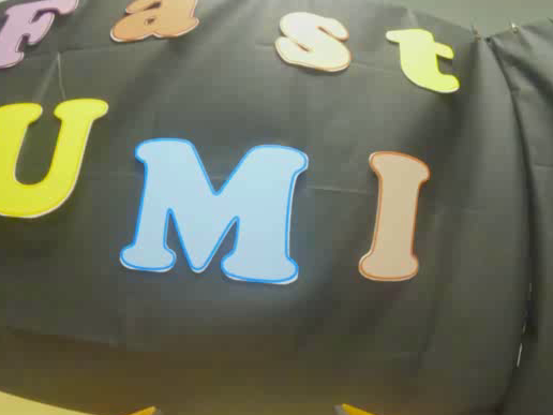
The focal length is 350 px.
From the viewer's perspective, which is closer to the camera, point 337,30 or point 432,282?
point 432,282

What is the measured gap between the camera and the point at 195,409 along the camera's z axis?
21.58 inches

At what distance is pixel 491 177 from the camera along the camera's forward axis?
0.723m

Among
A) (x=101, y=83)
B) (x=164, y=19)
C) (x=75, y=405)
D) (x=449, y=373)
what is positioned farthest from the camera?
(x=164, y=19)

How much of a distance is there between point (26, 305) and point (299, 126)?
2.338 ft

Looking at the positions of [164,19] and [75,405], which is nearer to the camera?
[75,405]

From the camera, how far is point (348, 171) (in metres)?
0.701

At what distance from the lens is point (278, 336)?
61.0 centimetres

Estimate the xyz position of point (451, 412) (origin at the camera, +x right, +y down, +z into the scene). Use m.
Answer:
(0.419, 0.496, 0.569)

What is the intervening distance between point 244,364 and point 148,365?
0.626ft

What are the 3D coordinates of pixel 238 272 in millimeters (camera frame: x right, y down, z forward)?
(-71, 138, 624)

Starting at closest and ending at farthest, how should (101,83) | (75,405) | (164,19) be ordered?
1. (75,405)
2. (101,83)
3. (164,19)

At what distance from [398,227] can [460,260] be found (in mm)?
172

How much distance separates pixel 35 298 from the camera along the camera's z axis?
21.38 inches

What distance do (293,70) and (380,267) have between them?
53.6cm

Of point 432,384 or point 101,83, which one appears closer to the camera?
point 432,384

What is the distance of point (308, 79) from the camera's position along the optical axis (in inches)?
29.44

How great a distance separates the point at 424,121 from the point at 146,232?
0.693 meters

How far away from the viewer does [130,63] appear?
0.699 m

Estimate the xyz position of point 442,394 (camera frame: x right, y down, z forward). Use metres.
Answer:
(0.387, 0.446, 0.592)

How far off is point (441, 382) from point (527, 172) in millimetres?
630

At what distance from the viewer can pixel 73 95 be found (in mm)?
657

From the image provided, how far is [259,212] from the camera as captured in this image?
65.4cm
